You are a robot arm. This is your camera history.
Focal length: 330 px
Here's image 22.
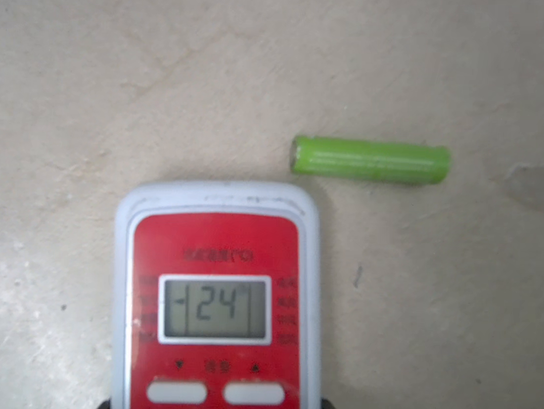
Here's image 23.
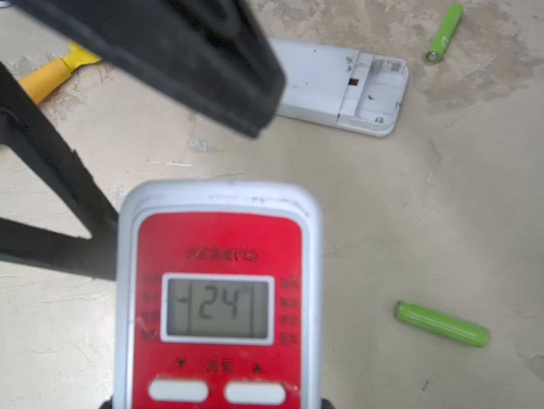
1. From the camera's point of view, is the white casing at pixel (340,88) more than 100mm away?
yes
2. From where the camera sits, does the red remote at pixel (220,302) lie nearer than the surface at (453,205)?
yes
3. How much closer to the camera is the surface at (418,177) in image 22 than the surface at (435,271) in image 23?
112mm
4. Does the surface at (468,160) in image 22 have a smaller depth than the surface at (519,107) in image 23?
yes
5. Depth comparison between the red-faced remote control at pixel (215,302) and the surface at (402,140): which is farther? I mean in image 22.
the surface at (402,140)
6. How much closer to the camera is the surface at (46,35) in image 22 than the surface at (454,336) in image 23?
99mm
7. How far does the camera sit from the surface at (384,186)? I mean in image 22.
about 111mm
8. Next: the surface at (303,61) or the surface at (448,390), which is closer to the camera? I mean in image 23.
the surface at (448,390)
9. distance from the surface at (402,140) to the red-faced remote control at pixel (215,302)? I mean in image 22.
about 76mm
